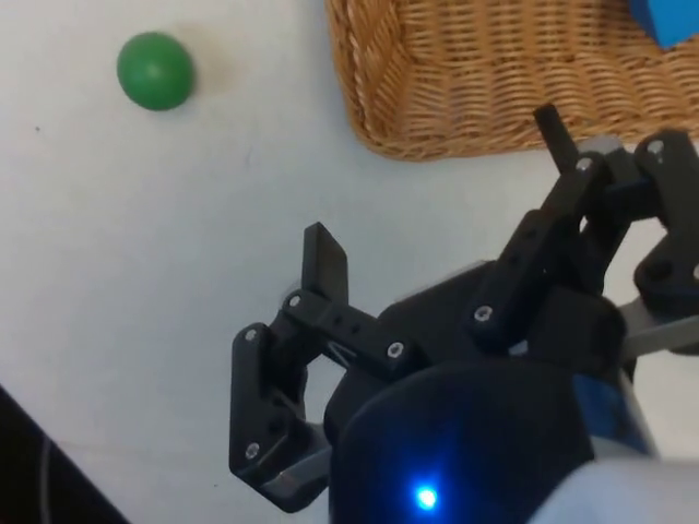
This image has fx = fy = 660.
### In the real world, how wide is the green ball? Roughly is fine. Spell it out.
four centimetres

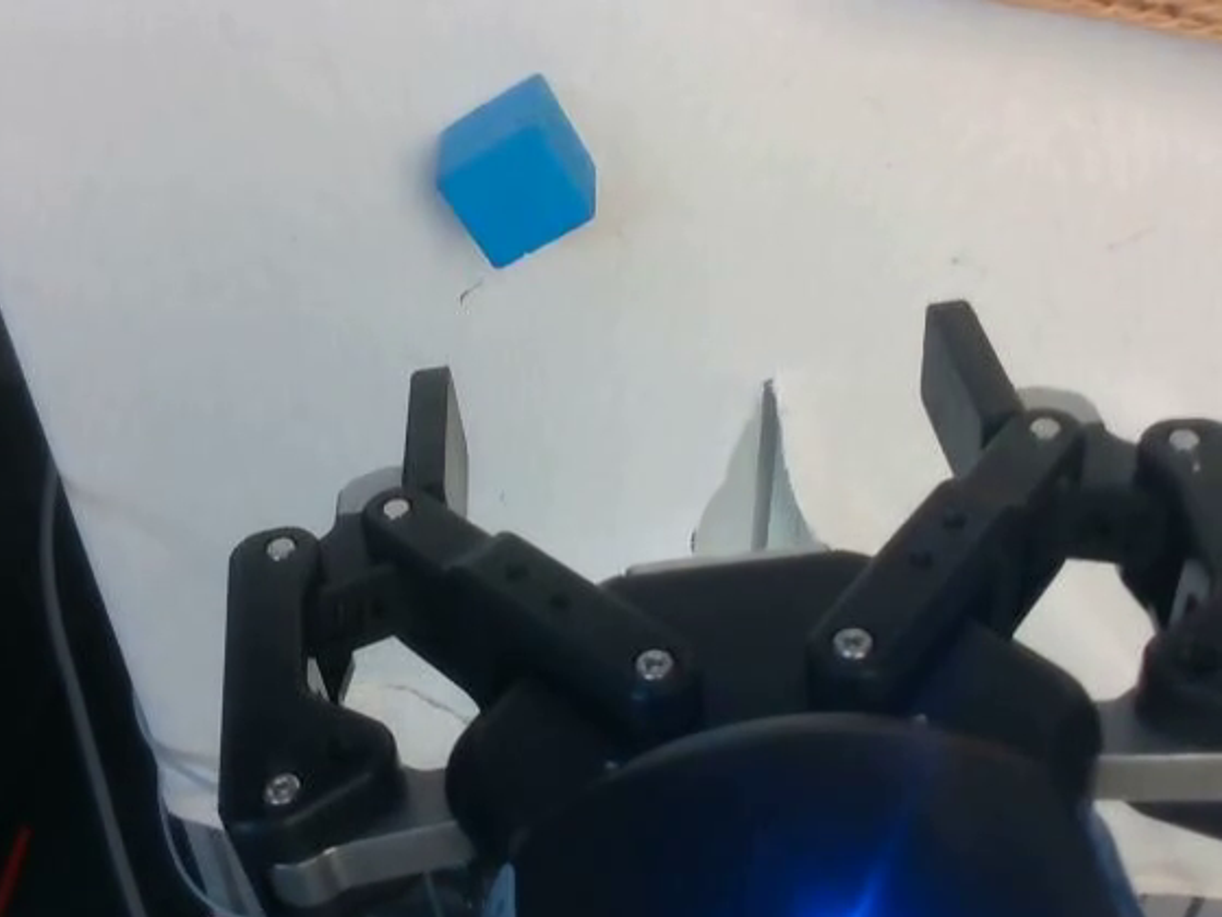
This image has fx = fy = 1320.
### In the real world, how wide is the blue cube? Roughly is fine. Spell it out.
seven centimetres

